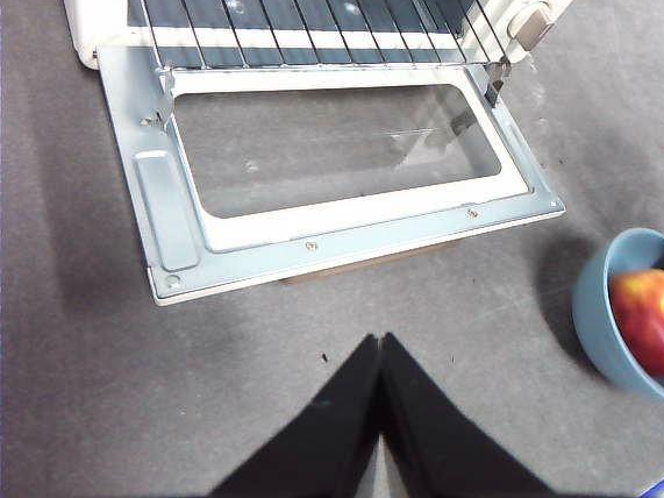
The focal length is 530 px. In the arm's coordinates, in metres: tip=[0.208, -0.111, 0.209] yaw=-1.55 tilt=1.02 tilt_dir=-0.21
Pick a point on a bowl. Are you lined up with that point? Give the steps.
Bowl: at (640, 248)
Spot straight below the gripper: (250, 489)
Error right in the image: about 0.270 m
Error up in the image: about 0.177 m
Image right, in the arm's axes = (cos(yaw), sin(yaw)) = (cos(-1.55), sin(-1.55)) = (0.021, -1.000)
Image up, in the arm's axes = (-sin(yaw), cos(yaw)) = (1.000, 0.021)
Move = error right * image right + error up * image up = 0.270 * (0.021, -1.000) + 0.177 * (1.000, 0.021) = (0.183, -0.266) m
New position = tip + move = (0.208, -0.111) + (0.183, -0.266) = (0.391, -0.377) m
Distance to move = sqrt(0.183^2 + (-0.266)^2) = 0.323 m
Lined up (within 0.02 m)? 0.323 >= 0.02, so no
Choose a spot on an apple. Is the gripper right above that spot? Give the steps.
Apple: at (655, 312)
Spot straight below the gripper: (250, 489)
Error right in the image: about 0.252 m
Error up in the image: about 0.116 m
Image right, in the arm's axes = (cos(yaw), sin(yaw)) = (cos(-1.55), sin(-1.55)) = (0.021, -1.000)
Image up, in the arm's axes = (-sin(yaw), cos(yaw)) = (1.000, 0.021)
Move = error right * image right + error up * image up = 0.252 * (0.021, -1.000) + 0.116 * (1.000, 0.021) = (0.121, -0.250) m
New position = tip + move = (0.208, -0.111) + (0.121, -0.250) = (0.329, -0.361) m
Distance to move = sqrt(0.121^2 + (-0.250)^2) = 0.278 m
Lined up (within 0.02 m)? 0.278 >= 0.02, so no
